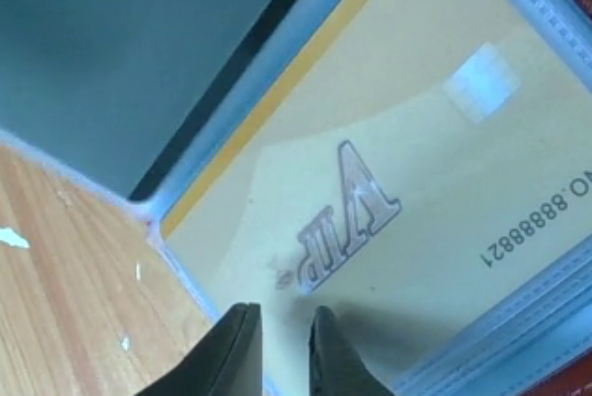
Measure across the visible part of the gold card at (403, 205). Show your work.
Physical span ≈ 5.4 cm
Opposite edges: (283, 73), (493, 305)
Span in pixels = √((493 - 283)² + (305 - 73)²) = 313 px
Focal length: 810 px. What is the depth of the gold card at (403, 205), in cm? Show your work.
Depth = focal length × physical span / span in pixels = 810 × 5.4 / 313 = 14.0 cm
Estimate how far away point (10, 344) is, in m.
0.231
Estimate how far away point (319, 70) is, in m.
0.138
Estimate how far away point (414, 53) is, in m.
0.128
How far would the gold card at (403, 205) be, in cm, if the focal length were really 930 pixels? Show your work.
Depth = focal length × physical span / span in pixels = 930 × 5.4 / 313 = 16.0 cm
